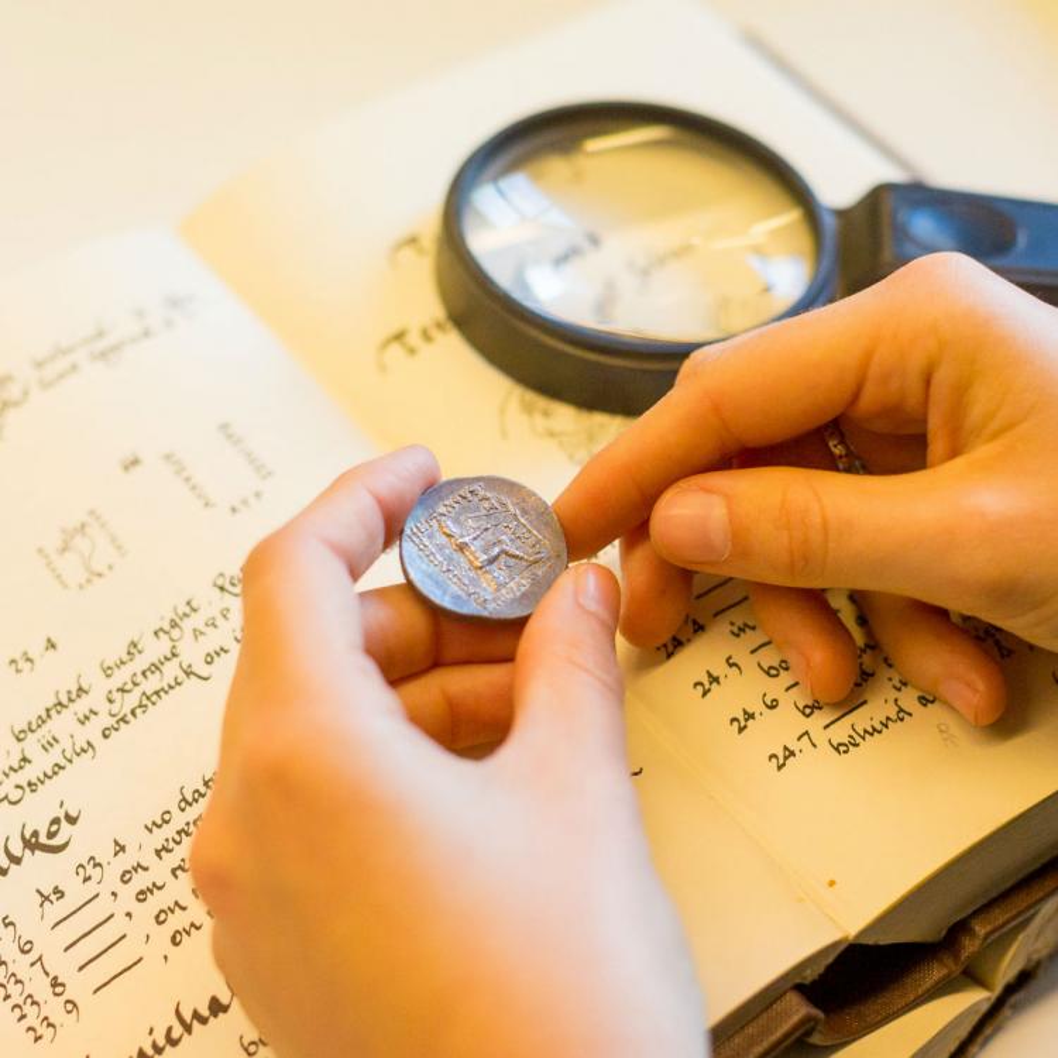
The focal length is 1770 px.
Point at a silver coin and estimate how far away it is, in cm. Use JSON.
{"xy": [483, 548], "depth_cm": 30.0}
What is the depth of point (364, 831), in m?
0.24
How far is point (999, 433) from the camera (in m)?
0.28
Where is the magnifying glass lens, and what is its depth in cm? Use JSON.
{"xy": [639, 230], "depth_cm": 38.0}
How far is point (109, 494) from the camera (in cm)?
33.8
